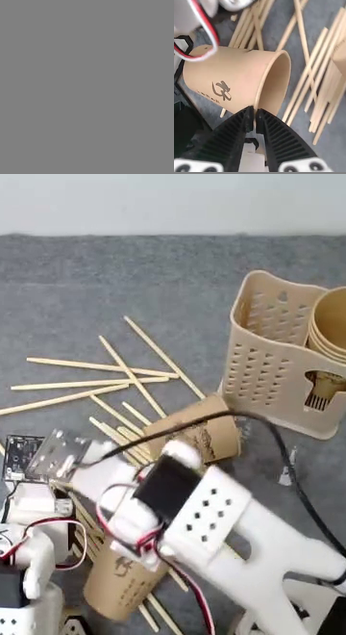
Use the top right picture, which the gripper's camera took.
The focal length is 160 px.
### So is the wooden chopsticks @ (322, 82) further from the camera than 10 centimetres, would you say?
Yep

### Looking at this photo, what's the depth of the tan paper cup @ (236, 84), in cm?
14.0

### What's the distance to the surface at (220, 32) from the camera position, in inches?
7.8

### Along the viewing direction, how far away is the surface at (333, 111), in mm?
228

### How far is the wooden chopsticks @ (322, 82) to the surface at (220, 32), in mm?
148

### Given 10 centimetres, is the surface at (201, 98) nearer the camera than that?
Nope

